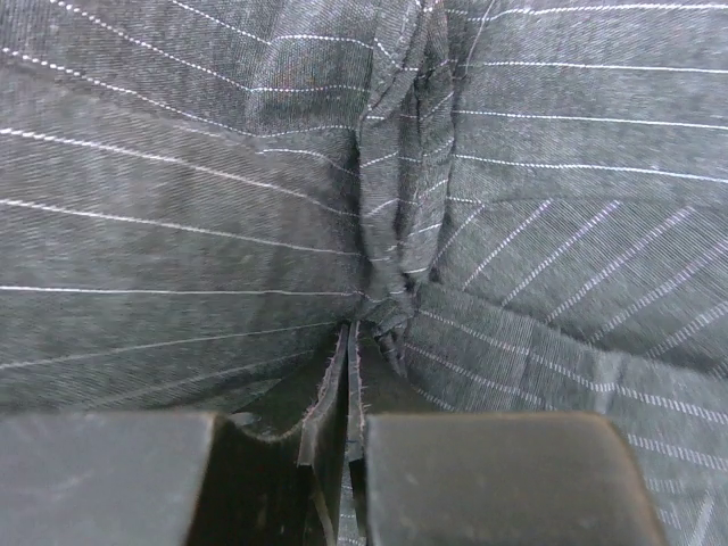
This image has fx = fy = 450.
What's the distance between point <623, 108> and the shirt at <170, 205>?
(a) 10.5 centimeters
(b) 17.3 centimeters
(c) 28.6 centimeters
a
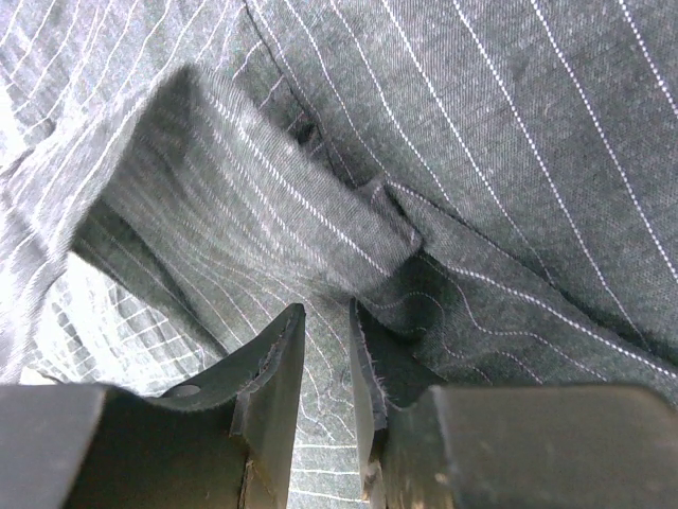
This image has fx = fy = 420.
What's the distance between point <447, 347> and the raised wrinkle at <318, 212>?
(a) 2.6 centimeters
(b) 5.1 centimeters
b
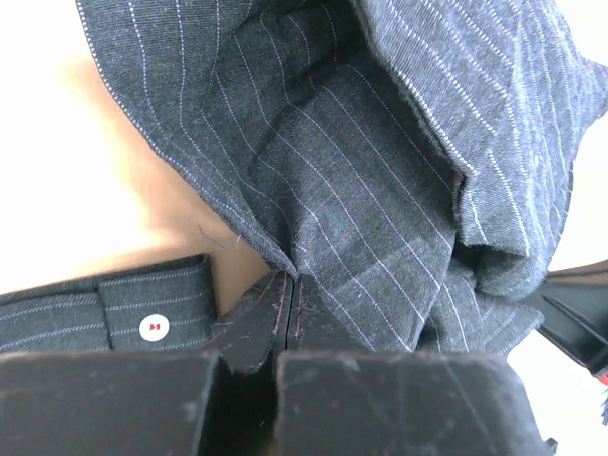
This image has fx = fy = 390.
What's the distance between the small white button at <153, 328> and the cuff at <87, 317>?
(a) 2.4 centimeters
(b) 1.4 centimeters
a
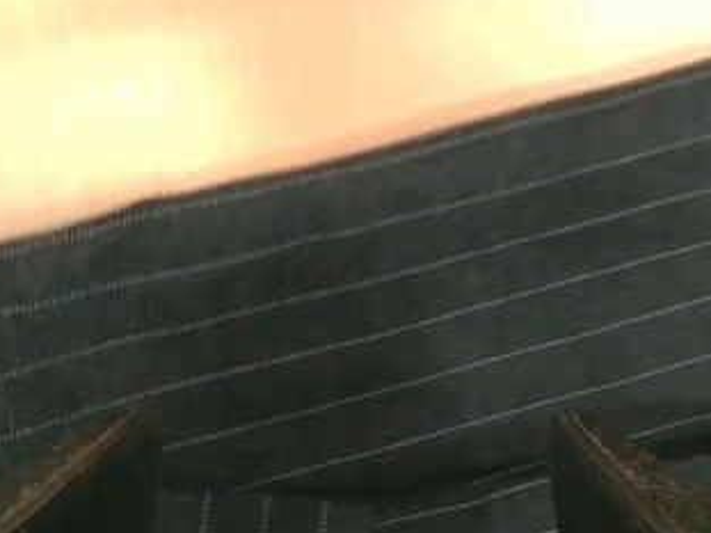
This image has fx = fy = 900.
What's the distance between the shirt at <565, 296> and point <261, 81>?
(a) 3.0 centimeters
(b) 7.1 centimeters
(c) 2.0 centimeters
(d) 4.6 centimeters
b
